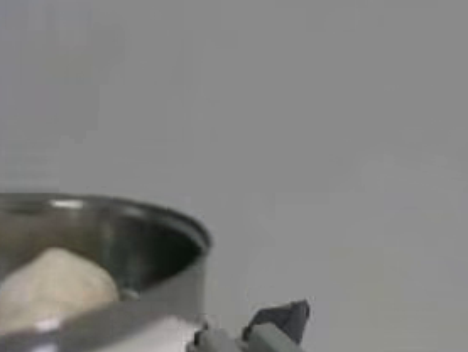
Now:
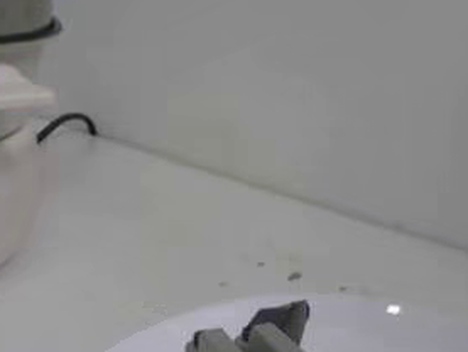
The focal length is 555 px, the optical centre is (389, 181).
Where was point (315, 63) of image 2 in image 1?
[444, 287]
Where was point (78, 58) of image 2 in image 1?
[217, 296]
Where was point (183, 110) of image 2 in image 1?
[317, 340]
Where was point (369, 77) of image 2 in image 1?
out of view
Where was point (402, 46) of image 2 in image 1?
out of view
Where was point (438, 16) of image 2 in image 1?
out of view
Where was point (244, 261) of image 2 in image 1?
out of view
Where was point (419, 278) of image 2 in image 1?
out of view
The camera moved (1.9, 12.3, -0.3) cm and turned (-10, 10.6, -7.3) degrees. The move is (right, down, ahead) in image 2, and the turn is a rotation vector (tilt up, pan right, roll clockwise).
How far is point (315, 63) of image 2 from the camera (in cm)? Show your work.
Same point in image 1: (444, 287)
Lens distortion: small
With the camera's turn undone = (444, 287) rotated by (10, -10.6, 7.3) degrees = (333, 188)
Shift in y = 188 - 63 = 125 px
Pixels from centre = 188 - 181 = 7 px
Depth = (focal length * move down - pixels from centre * move ahead) / shift = (555 * 12.3 - 7 * (-0.3)) / 125 = (6826.5 - (-2.1)) / 125 = 6828.6 / 125 = 54.6 cm
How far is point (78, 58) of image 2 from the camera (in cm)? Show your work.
Same point in image 1: (217, 296)
Lens distortion: small
With the camera's turn undone = (217, 296) rotated by (10, -10.6, 7.3) degrees = (92, 172)
Shift in y = 172 - 58 = 114 px
Pixels from centre = 172 - 181 = -9 px
Depth = (focal length * move down - pixels from centre * move ahead) / shift = (555 * 12.3 - (-9) * (-0.3)) / 114 = (6826.5 - 2.7) / 114 = 6823.8 / 114 = 59.9 cm
